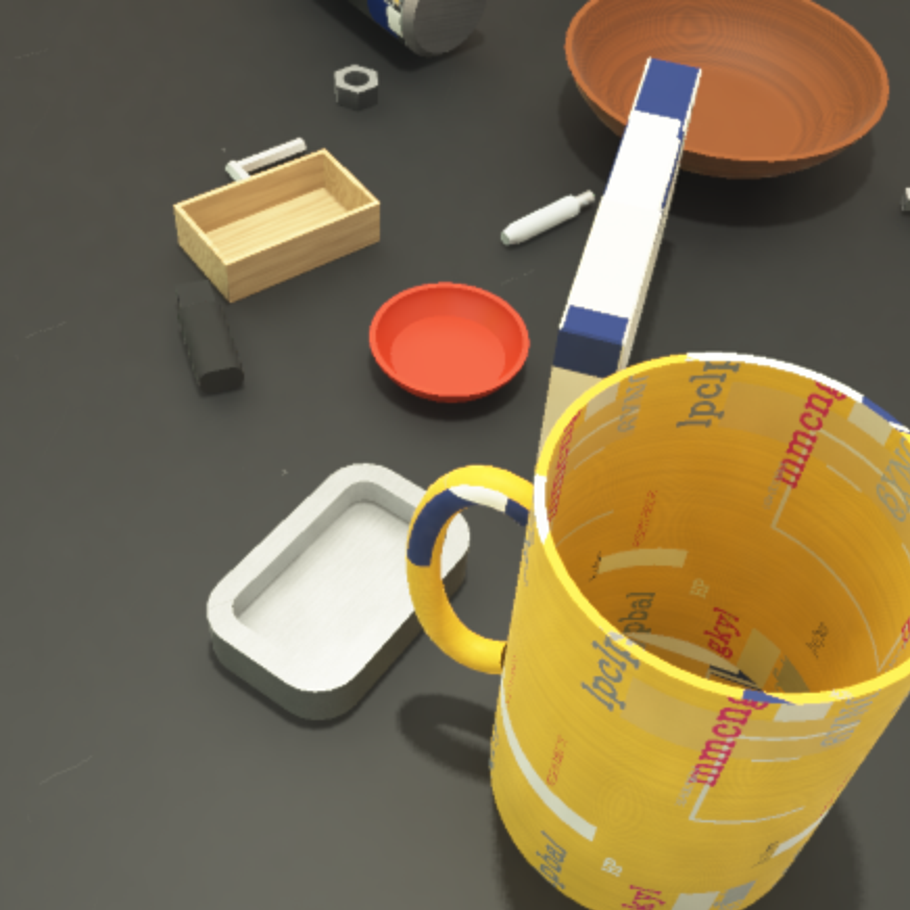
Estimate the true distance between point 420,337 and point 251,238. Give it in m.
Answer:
0.089
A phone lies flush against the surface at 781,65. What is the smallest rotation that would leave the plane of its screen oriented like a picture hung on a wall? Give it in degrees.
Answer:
55
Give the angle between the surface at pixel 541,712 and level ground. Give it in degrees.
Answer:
90
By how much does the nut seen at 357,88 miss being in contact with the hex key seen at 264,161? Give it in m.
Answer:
0.036
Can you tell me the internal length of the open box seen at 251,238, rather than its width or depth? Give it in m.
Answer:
0.067
